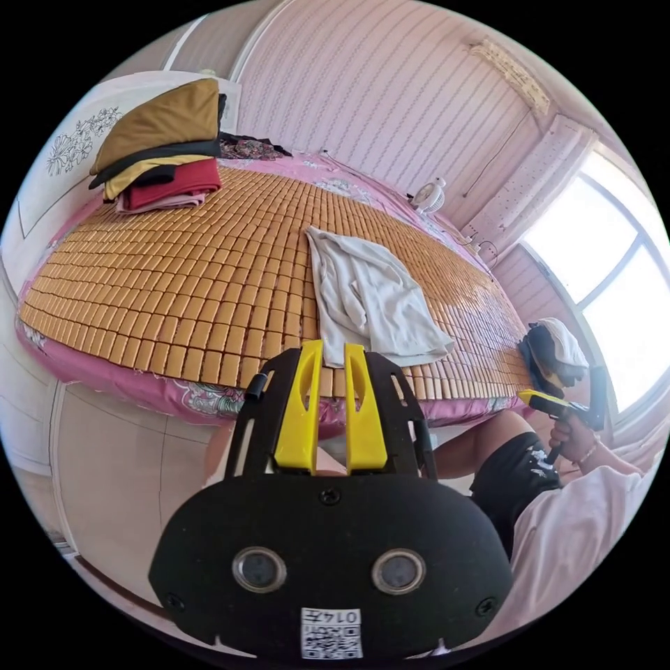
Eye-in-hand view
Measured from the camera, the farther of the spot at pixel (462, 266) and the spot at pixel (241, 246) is the spot at pixel (462, 266).
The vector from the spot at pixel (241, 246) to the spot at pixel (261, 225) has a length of 13.0 centimetres.
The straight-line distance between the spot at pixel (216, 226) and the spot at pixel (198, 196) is 16.0 centimetres.
